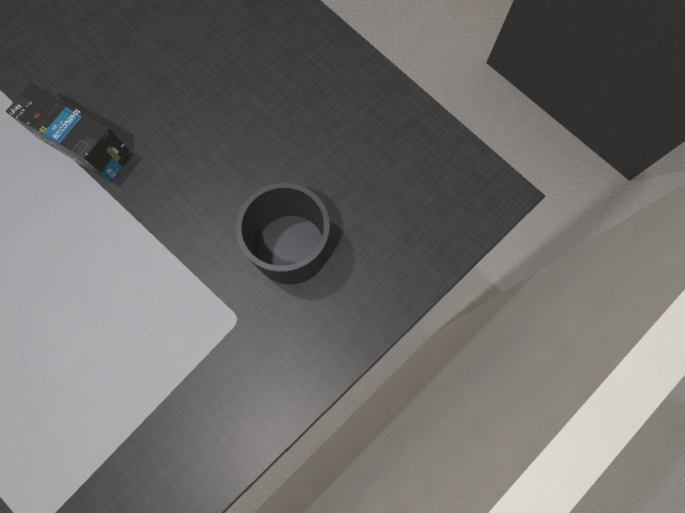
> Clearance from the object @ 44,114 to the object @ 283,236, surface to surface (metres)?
0.153
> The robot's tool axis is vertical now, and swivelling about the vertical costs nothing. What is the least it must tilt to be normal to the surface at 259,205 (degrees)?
88
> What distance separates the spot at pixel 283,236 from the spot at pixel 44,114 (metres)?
0.246
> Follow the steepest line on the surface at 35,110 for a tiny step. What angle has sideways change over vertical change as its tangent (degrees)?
90
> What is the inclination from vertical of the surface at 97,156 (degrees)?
0
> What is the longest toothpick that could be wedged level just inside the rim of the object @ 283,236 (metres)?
0.069
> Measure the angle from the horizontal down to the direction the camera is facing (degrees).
74
